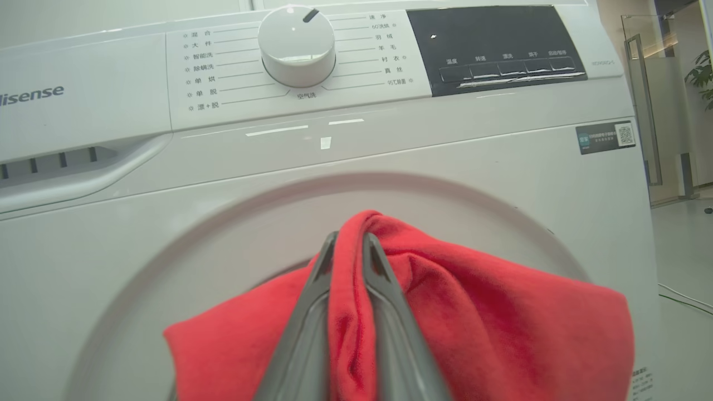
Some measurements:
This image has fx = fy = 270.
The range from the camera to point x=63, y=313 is 0.150 m.
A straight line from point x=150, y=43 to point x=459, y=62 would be 0.222 m long.
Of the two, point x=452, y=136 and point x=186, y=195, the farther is point x=452, y=136.
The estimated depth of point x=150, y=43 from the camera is 0.183 m.
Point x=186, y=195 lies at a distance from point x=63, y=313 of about 0.097 m.
